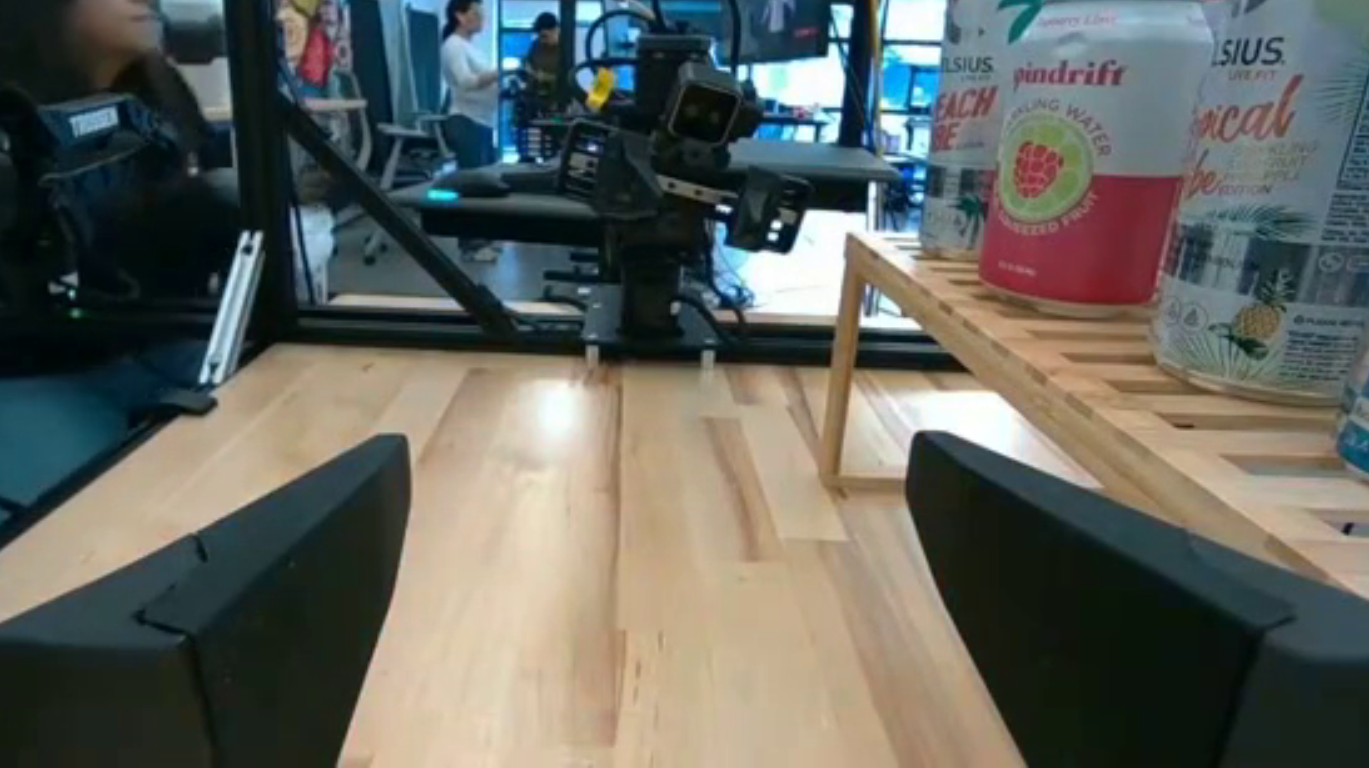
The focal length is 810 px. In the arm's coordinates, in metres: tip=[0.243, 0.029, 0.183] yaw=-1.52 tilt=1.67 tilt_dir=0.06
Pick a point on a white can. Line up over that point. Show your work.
White can: pixel (1290, 191)
Going straight down, the gripper lands: below the image
Gap right in the image ≈ 0.179 m
Gap up in the image ≈ 0.123 m
Image right, in the arm's axes = (cos(yaw), sin(yaw)) = (cos(-1.52), sin(-1.52)) = (0.051, -0.999)
Image up, in the arm's axes = (-sin(yaw), cos(yaw)) = (0.999, 0.051)
Move = gap right × image right + gap up × image up = 0.179 × (0.051, -0.999) + 0.123 × (0.999, 0.051) = (0.132, -0.173) m
Target = tip + move = (0.243, 0.029) + (0.132, -0.173) = (0.375, -0.144) m
Distance to move = √(0.132² + (-0.173)²) = 0.218 m
Already lined up (within 0.02 m)? 0.218 ≥ 0.02, so no
